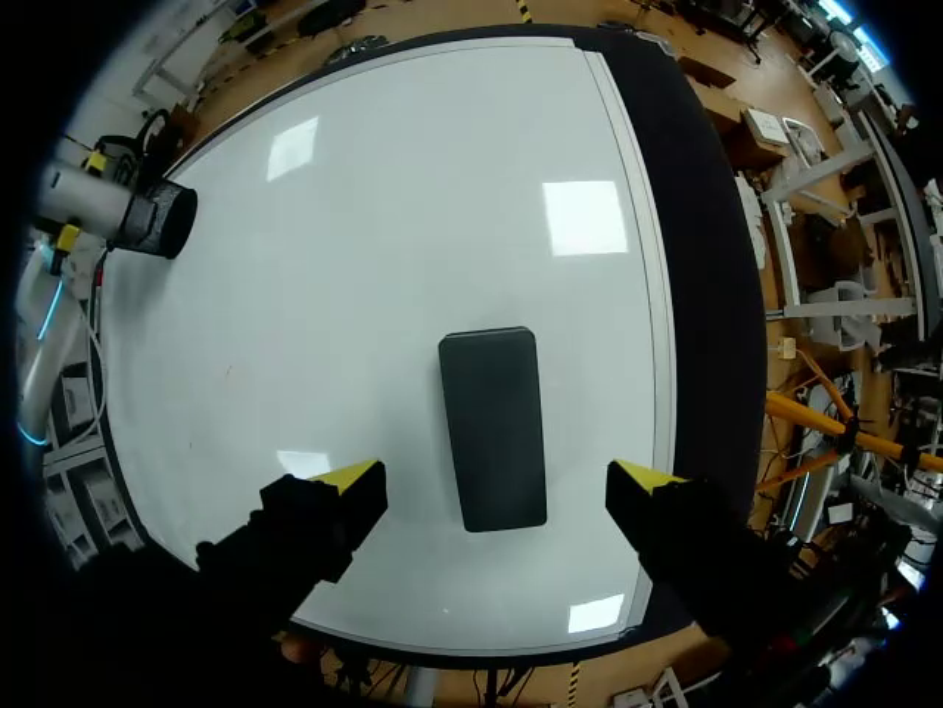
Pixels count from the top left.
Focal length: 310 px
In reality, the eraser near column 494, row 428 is 0.046 meters wide.
